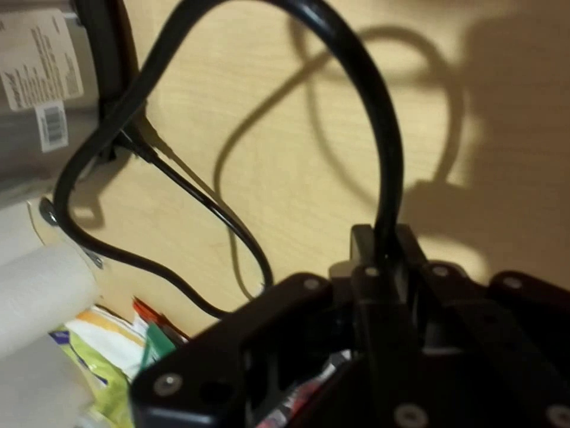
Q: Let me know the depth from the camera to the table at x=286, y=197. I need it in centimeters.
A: approx. 33.6 centimeters
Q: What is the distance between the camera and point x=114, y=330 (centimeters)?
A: approx. 61.0 centimeters
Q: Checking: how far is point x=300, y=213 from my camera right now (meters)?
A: approx. 0.334 meters
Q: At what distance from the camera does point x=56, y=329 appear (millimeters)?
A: approx. 663 millimeters
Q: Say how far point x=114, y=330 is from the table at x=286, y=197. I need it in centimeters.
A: approx. 40.0 centimeters
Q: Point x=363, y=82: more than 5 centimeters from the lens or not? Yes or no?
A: yes
